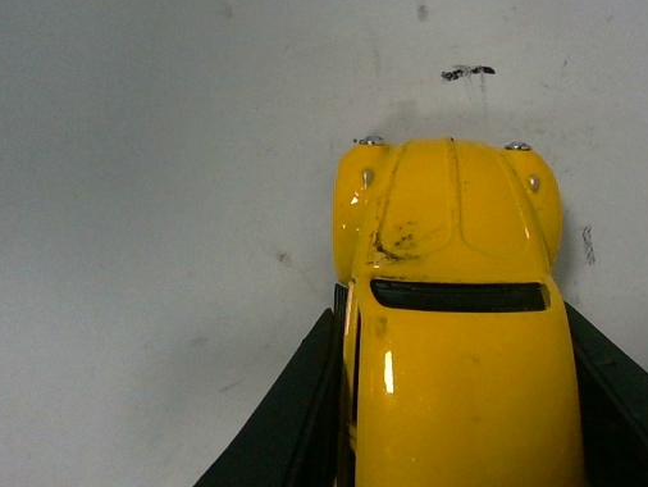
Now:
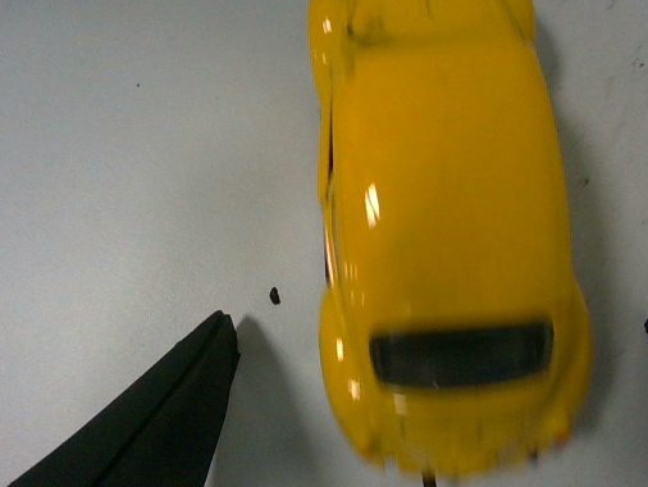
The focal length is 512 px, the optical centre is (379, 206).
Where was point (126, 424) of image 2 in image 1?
on the gripper
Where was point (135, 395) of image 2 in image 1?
on the gripper
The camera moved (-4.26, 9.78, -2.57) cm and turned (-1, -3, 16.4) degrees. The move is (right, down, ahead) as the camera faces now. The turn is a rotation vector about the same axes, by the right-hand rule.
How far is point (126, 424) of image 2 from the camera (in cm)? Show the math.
In image 1: it moves with the camera, so can't triangulate
Depth by eye ≈ 6.9 cm
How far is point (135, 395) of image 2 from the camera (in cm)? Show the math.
In image 1: it moves with the camera, so can't triangulate
Depth by eye ≈ 7.4 cm
